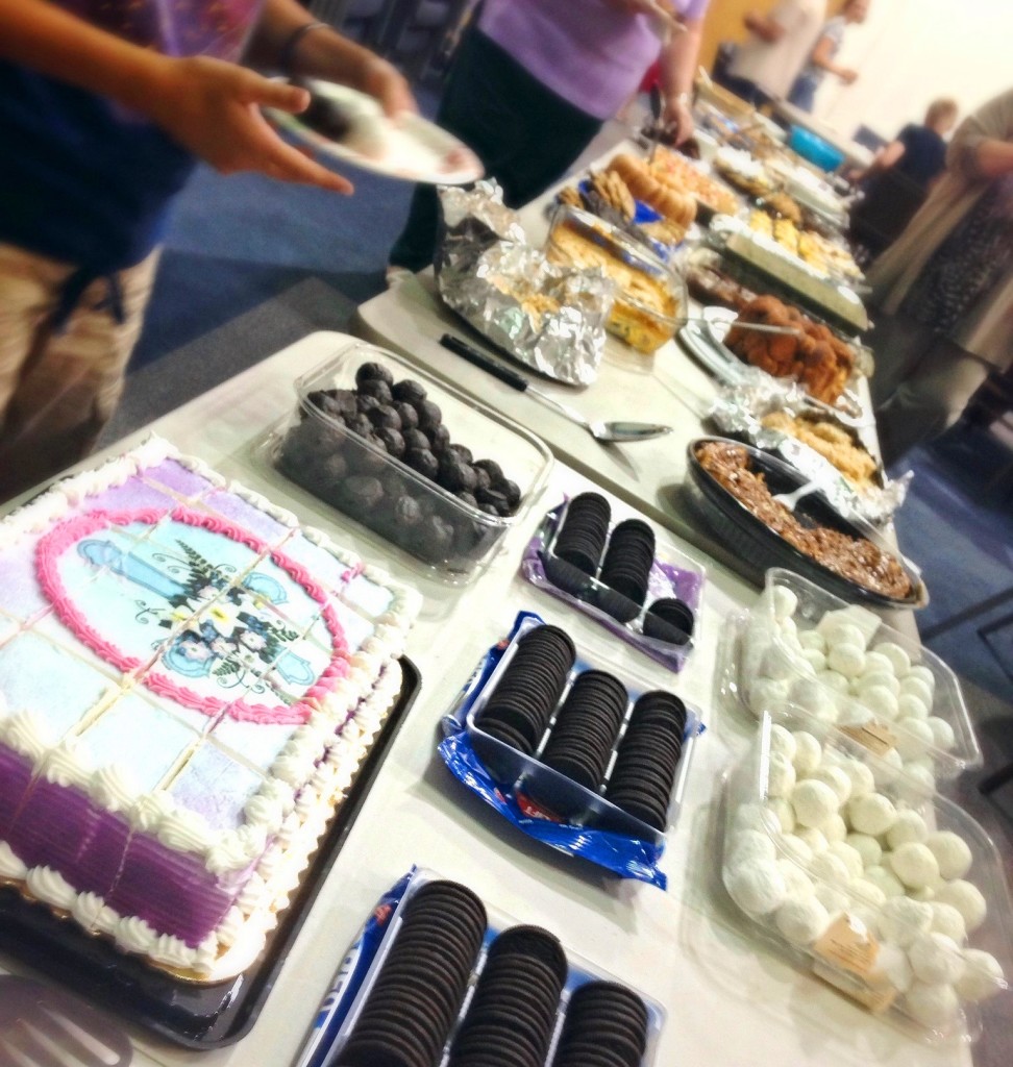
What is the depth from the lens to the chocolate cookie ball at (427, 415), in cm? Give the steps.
Edges: (423, 397), (433, 437)
Real size parallel to the image plane ≈ 4.6 cm
Size in the image = sqrt((433 - 423)^2 + (437 - 397)^2) = 41 px
Focal length ≈ 900 px
Depth = focal length * real size / size in the image = 900 * 4.6 / 41 = 101.0 cm
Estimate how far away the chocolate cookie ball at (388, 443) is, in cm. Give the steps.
Edges: (375, 430), (405, 450)
Real size parallel to the image plane ≈ 3.8 cm
Size in the image = sqrt((405 - 375)^2 + (450 - 430)^2) = 36 px
Depth = focal length * real size / size in the image = 900 * 3.8 / 36 = 95.0 cm
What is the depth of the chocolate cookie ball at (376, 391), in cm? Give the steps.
Edges: (357, 383), (392, 398)
Real size parallel to the image plane ≈ 4.2 cm
Size in the image = sqrt((392 - 357)^2 + (398 - 383)^2) = 38 px
Depth = focal length * real size / size in the image = 900 * 4.2 / 38 = 99.5 cm
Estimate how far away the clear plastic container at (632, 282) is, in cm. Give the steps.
Edges: (547, 232), (678, 330)
Real size parallel to the image plane ≈ 32.0 cm
Size in the image = sqrt((678 - 547)^2 + (330 - 232)^2) = 164 px
Depth = focal length * real size / size in the image = 900 * 32.0 / 164 = 175.6 cm
